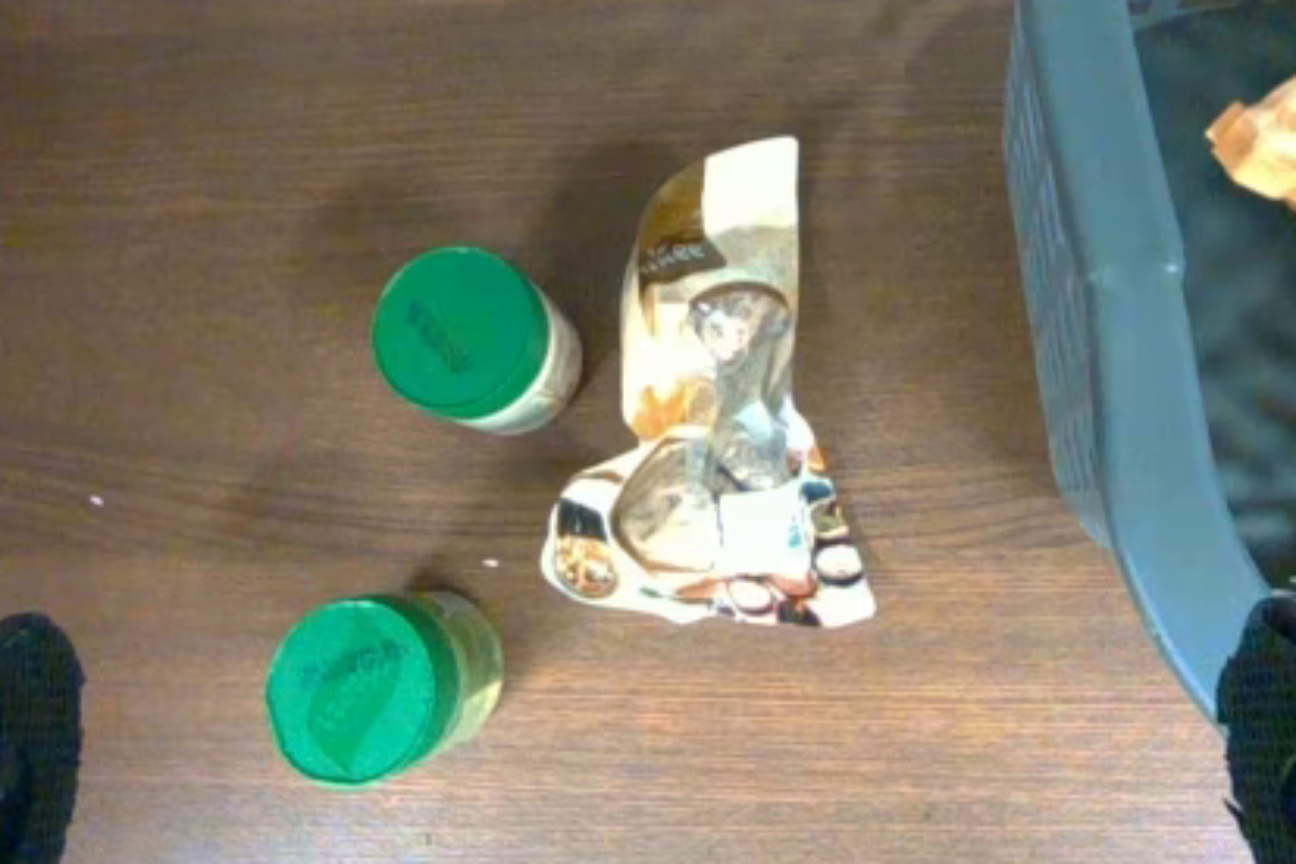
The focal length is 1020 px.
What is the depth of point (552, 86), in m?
0.512
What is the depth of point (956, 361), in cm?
45.0
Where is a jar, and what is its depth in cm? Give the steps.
Location: (471, 336)
Endpoints: (416, 405), (533, 288)
Size in the image = √((533 - 416)² + (405 - 288)²) = 165 px
Actual size ≈ 6.4 cm
Depth = focal length × actual size / size in the image = 1020 × 6.4 / 165 = 39.6 cm
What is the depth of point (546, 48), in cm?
51.7
